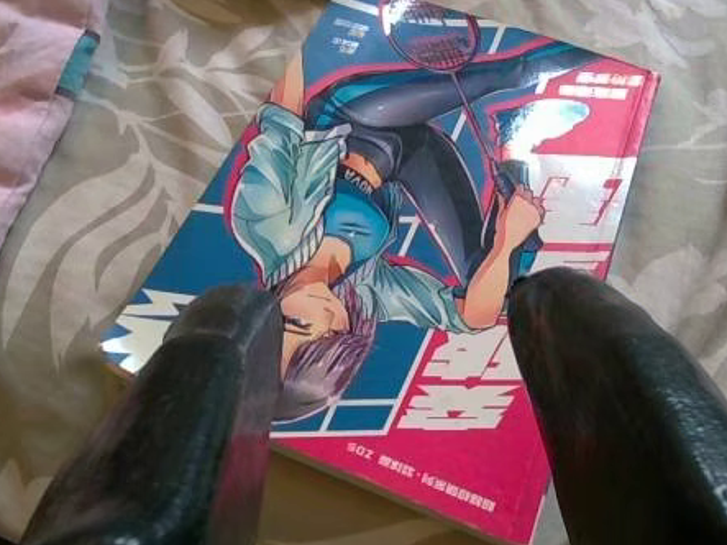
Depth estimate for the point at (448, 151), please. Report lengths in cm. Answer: Roughly 22.8 cm.
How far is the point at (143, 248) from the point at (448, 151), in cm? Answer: Roughly 10.8 cm.
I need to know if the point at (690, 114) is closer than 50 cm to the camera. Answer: Yep.
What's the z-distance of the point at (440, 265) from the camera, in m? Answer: Roughly 0.207 m.
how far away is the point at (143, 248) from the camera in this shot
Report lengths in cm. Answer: Roughly 21.6 cm.
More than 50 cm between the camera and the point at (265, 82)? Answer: Nope.
